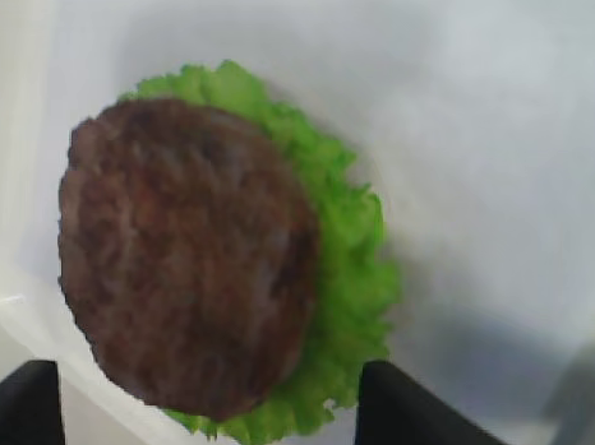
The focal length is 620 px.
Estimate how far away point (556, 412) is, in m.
0.158
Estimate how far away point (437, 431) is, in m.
0.089
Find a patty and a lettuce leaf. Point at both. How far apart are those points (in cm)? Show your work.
Patty: pixel (189, 241), depth: about 16.5 cm
Lettuce leaf: pixel (359, 283), depth: about 15.8 cm
Gap across the image: about 4.5 cm
Depth gap = 16.5 - 15.8 = 0.7 cm
Distance = sqrt(gap across the image^2 + depth gap^2) = sqrt(4.5^2 + 0.7^2) = 4.6 cm
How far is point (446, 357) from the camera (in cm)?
17.1
